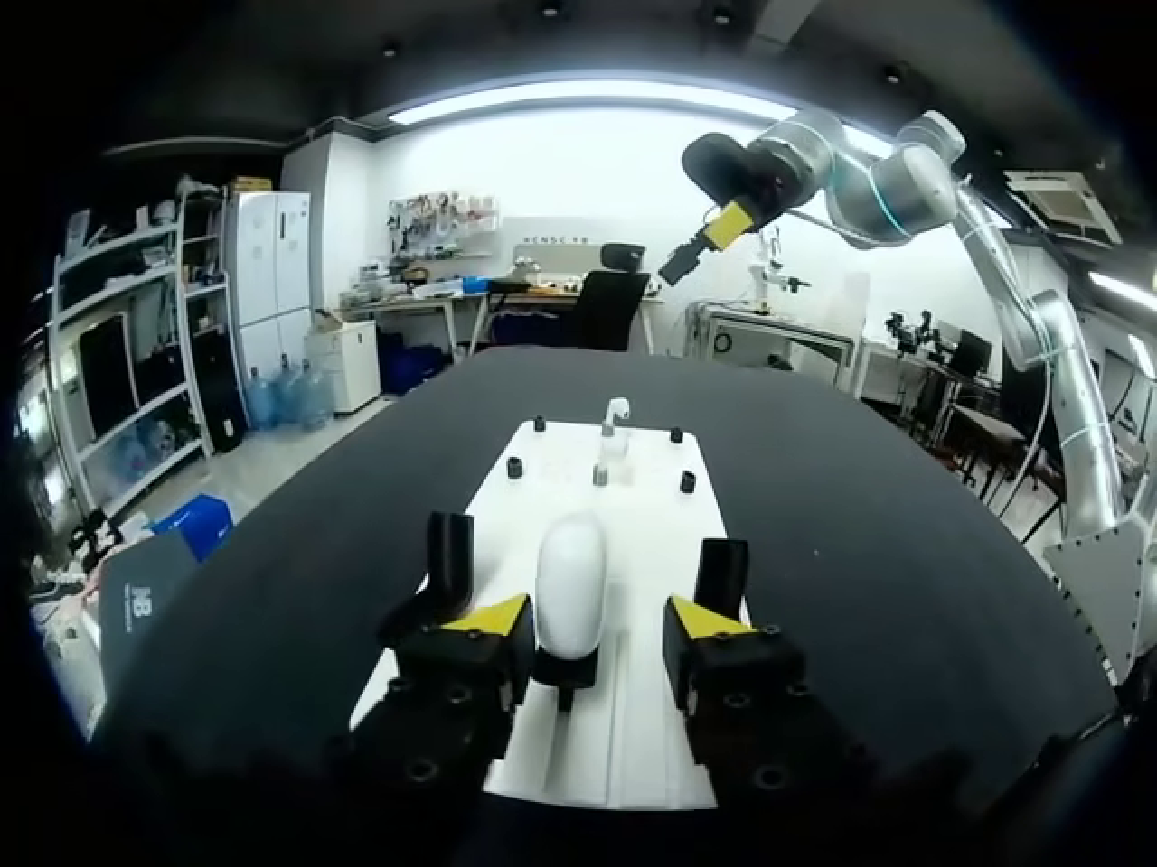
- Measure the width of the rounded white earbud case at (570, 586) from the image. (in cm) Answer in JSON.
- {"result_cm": 2.3}
